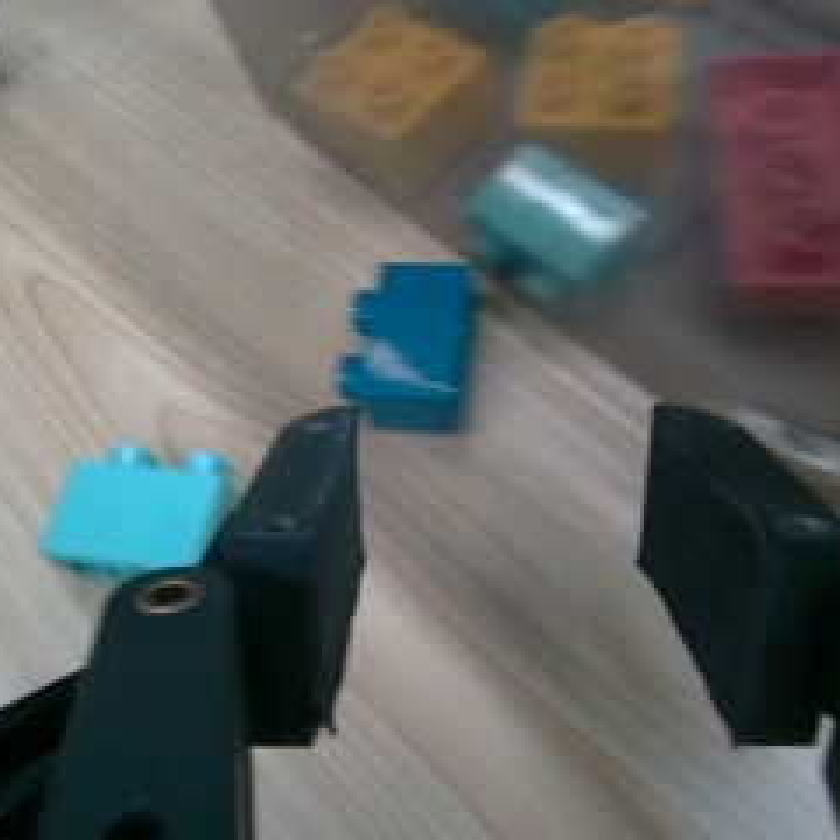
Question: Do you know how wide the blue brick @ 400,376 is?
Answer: Maybe 2.0 centimetres.

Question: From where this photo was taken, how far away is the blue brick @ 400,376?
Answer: Close to 14.4 centimetres.

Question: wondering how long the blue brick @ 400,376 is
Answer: 3.4 centimetres, roughly.

